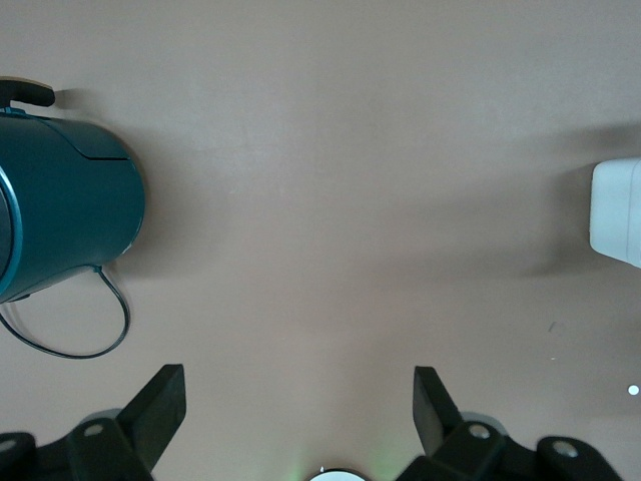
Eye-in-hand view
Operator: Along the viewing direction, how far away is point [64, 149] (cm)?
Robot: 45.9 cm
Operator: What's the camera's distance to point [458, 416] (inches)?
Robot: 4.5 in
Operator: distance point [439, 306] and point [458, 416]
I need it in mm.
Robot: 545 mm
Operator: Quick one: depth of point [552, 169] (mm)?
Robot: 590 mm
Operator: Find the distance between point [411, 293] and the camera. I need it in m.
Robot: 0.635 m
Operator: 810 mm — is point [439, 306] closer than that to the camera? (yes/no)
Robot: yes
